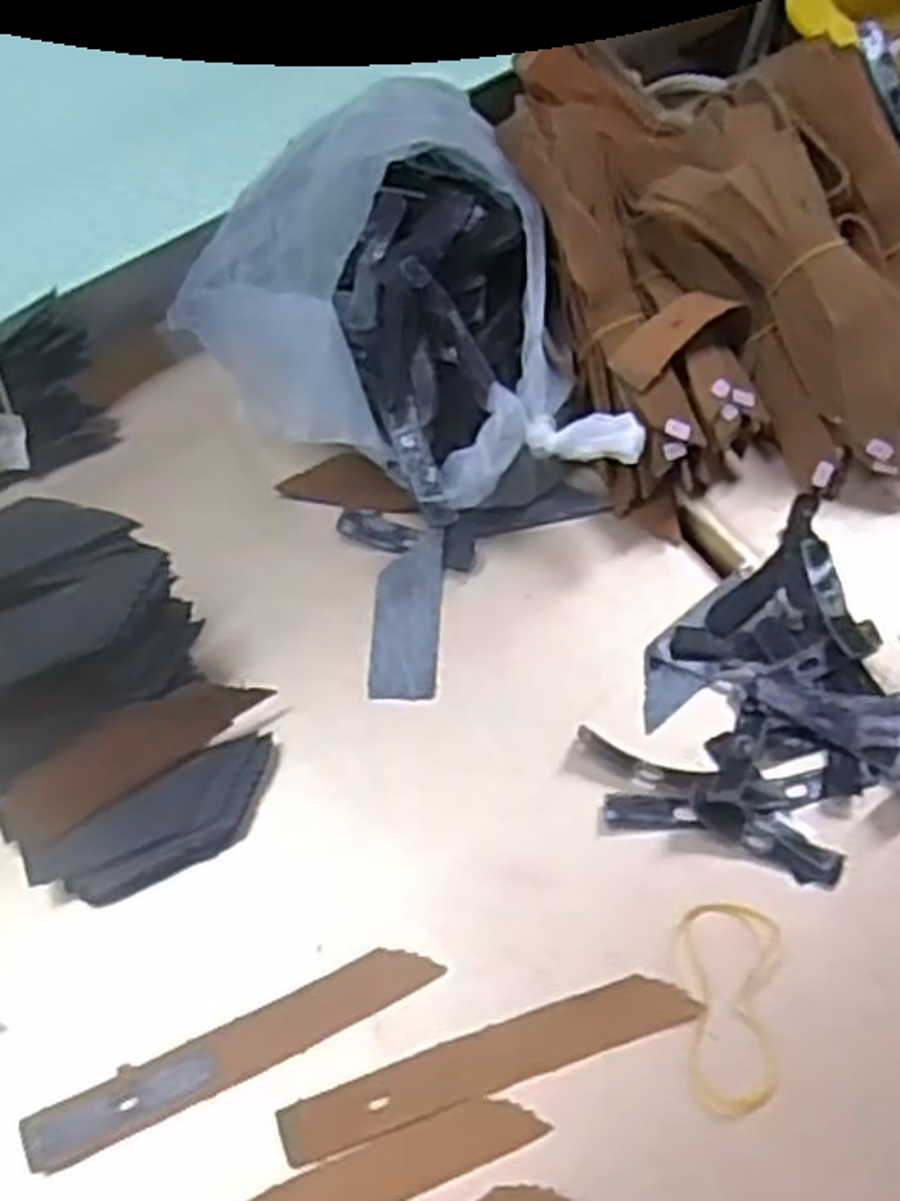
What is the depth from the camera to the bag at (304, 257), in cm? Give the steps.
Edge pixels: (318, 120), (533, 487)
True span across the line of sight ≈ 15.2 cm
Apparent span = √((533 - 318)² + (487 - 120)²) = 425 px
Focal length ≈ 1200 px
Distance from the camera = focal length × true span / apparent span = 1200 × 15.2 / 425 = 42.9 cm
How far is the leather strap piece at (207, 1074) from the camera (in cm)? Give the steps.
Edge pixels: (25, 1153), (425, 957)
True span across the line of sight ≈ 13.0 cm
Apparent span = √((425 - 25)² + (1153 - 957)²) = 445 px
Distance from the camera = focal length × true span / apparent span = 1200 × 13.0 / 445 = 35.1 cm
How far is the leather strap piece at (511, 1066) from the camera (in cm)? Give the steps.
Edge pixels: (281, 1140), (680, 989)
True span across the line of sight ≈ 12.4 cm
Apparent span = √((680 - 281)² + (1140 - 989)²) = 427 px
Distance from the camera = focal length × true span / apparent span = 1200 × 12.4 / 427 = 34.8 cm
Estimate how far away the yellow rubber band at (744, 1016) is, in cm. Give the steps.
Edge pixels: (729, 902), (729, 1119)
True span across the line of sight ≈ 6.4 cm
Apparent span = 1119 - 902 = 217 px
Distance from the camera = focal length × true span / apparent span = 1200 × 6.4 / 217 = 35.4 cm
